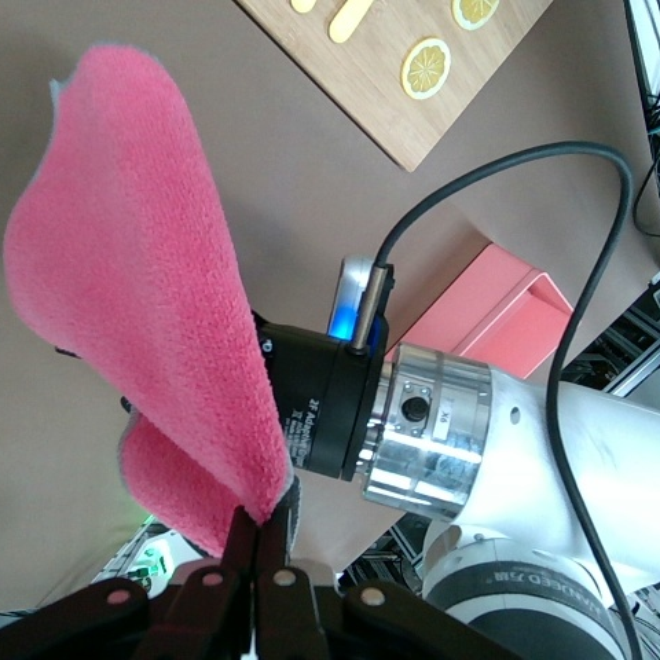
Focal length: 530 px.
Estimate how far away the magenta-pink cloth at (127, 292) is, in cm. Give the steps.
Physical span ≈ 15.9 cm
Endpoints: (68, 83), (198, 543)
Apparent span = √((198 - 68)² + (543 - 83)²) = 478 px
Distance from the camera = focal length × physical span / apparent span = 530 × 15.9 / 478 = 17.6 cm
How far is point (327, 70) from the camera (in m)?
0.488
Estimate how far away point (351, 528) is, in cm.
130.9
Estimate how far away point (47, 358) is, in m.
0.566
